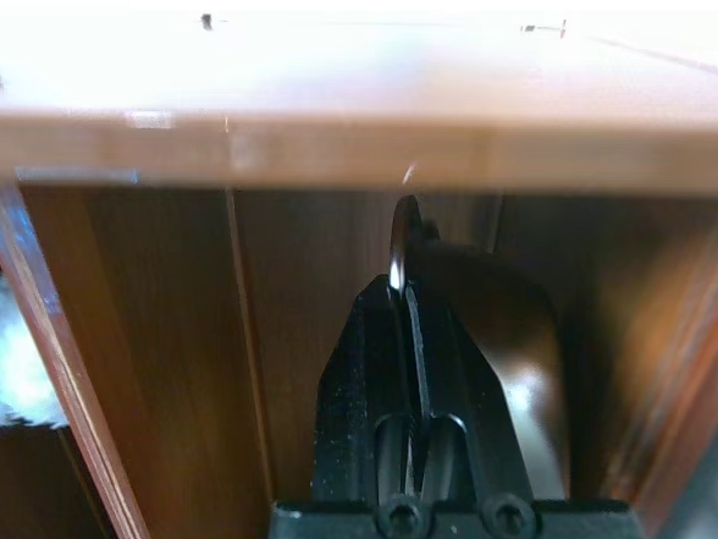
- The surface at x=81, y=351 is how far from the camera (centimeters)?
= 14
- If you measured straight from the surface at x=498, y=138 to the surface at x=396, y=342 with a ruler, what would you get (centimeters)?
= 4
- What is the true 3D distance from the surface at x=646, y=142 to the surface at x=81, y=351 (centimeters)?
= 15
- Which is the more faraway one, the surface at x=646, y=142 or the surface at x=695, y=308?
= surface at x=695, y=308
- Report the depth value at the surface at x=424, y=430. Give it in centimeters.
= 7
